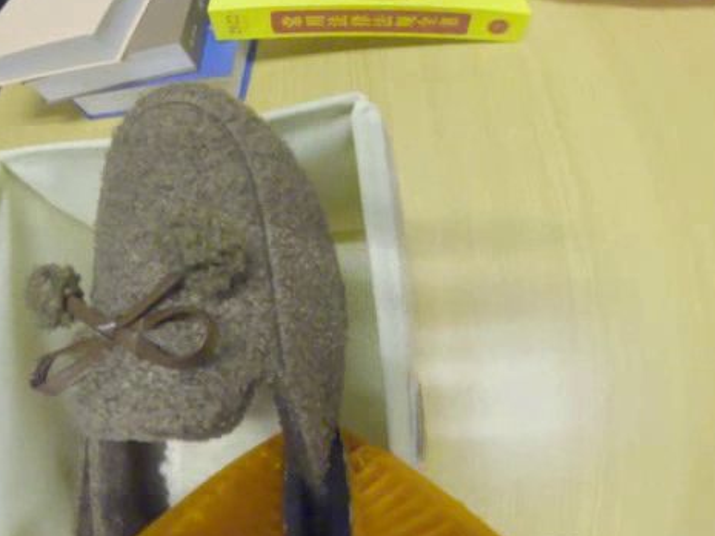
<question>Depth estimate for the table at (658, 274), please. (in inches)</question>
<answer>11.4 inches.</answer>
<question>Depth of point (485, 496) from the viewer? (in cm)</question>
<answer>25.5 centimetres.</answer>
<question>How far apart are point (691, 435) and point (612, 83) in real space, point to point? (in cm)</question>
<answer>31.8 centimetres.</answer>
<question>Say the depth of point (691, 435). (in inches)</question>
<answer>9.7 inches.</answer>
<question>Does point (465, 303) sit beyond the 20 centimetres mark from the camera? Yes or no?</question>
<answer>Yes.</answer>
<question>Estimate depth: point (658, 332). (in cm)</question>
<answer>27.5 centimetres.</answer>
